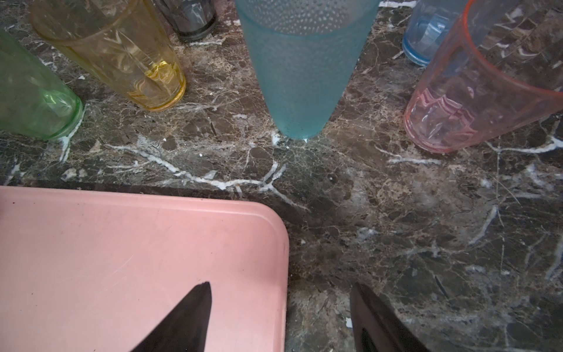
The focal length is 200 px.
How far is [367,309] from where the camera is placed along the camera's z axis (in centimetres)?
7.2

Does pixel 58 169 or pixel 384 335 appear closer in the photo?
pixel 384 335

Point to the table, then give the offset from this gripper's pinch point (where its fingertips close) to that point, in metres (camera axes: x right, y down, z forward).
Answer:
[396, 213], offset (0.107, -0.024, 0.084)

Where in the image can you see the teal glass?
(301,77)

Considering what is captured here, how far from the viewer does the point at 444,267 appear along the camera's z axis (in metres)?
0.16

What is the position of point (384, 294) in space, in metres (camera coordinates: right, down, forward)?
(0.086, 0.086, 0.162)

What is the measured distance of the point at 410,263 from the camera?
0.17m

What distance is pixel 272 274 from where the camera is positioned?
6.66 inches

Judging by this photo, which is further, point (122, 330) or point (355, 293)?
point (122, 330)

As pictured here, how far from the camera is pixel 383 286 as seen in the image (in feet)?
0.54

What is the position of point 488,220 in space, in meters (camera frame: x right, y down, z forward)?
(0.182, 0.031, 0.172)

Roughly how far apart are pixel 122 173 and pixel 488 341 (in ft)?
1.15

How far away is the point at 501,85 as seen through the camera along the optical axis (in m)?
0.11

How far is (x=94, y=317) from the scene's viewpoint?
171 mm

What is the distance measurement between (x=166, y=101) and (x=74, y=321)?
20.9cm

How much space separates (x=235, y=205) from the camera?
0.18 meters

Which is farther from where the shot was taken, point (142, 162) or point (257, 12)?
point (142, 162)

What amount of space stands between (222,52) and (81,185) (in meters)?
0.21

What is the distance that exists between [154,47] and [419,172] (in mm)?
263
